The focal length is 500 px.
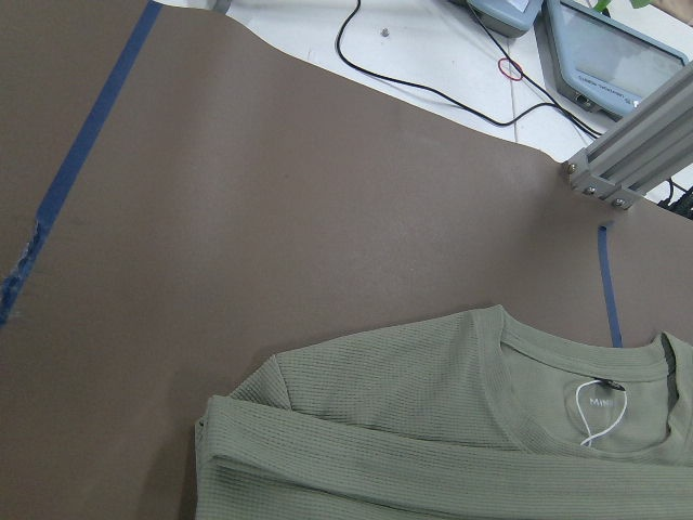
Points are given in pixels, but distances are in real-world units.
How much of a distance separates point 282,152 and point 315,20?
0.324 meters

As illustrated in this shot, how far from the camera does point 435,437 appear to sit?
0.974 feet

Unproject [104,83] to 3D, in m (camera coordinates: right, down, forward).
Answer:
(-0.154, -0.114, 0.320)

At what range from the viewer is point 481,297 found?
35.8cm

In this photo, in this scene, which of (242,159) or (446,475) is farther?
(242,159)

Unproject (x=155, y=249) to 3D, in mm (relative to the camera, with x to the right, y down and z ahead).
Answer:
(-108, -7, 283)

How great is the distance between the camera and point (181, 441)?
0.802ft

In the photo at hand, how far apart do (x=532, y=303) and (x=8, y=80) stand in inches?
14.67

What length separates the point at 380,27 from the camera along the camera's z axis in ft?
2.087

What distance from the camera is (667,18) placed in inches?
39.95

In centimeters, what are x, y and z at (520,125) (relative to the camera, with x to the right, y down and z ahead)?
(22.5, -17.9, 65.5)

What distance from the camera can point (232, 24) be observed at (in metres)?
0.386

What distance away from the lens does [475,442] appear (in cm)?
30.5

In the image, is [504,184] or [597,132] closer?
[504,184]

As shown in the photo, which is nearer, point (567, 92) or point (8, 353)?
point (8, 353)

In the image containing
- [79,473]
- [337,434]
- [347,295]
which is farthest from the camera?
[347,295]

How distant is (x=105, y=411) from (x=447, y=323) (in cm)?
20.8

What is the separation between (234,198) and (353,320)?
107 millimetres

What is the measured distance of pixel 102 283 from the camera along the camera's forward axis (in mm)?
264

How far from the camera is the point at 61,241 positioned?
26.6cm

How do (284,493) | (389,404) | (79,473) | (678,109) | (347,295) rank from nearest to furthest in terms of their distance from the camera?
(79,473), (284,493), (389,404), (347,295), (678,109)

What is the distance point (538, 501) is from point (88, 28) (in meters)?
0.414

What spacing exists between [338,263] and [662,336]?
284 mm
